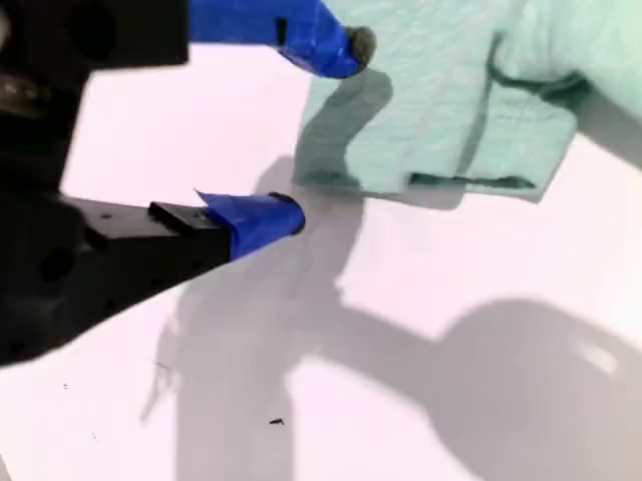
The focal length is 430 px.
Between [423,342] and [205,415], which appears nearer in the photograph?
[423,342]

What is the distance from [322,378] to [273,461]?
3.1 centimetres

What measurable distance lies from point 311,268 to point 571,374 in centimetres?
6.7

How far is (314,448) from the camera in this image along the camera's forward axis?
0.370 feet

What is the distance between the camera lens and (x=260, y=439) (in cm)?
12.4

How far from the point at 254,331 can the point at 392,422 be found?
51 millimetres

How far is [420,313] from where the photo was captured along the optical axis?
0.100 meters

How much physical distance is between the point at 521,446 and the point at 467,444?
1.1 centimetres

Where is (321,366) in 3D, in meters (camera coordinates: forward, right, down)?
(0.114, -0.006, 0.040)

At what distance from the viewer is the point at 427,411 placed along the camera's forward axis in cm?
9.6

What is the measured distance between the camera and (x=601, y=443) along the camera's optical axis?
0.077m

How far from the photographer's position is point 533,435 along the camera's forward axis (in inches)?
3.28

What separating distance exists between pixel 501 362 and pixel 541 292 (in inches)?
0.70

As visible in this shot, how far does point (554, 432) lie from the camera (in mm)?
81

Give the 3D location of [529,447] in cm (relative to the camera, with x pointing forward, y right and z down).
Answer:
(8.4, 3.5, 4.5)

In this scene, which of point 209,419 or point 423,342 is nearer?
point 423,342

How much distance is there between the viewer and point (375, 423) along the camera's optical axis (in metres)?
0.103

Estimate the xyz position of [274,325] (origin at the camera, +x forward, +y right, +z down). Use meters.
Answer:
(0.126, -0.020, 0.031)

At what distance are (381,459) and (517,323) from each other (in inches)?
1.88

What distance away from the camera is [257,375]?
12.8 cm
